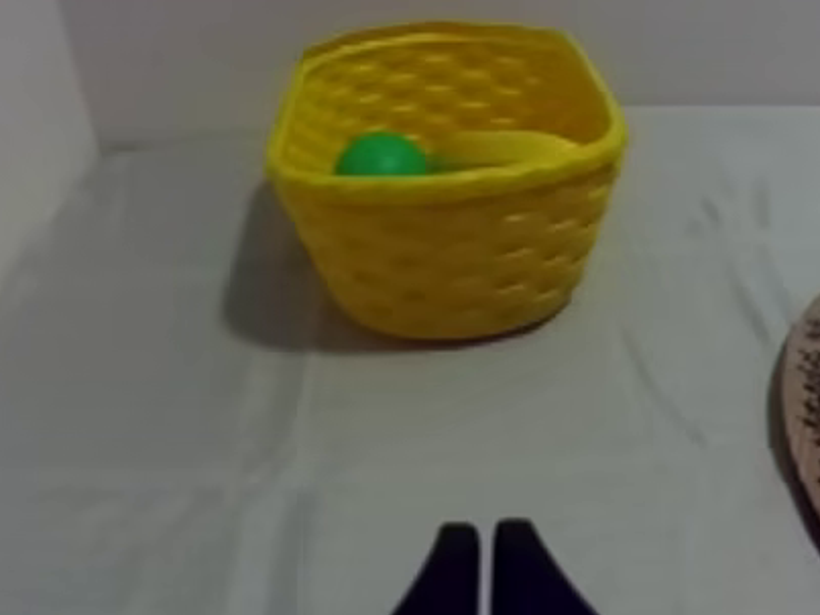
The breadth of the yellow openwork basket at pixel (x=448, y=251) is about 16.9 centimeters.
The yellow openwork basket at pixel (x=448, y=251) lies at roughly 38.4 centimeters from the camera.
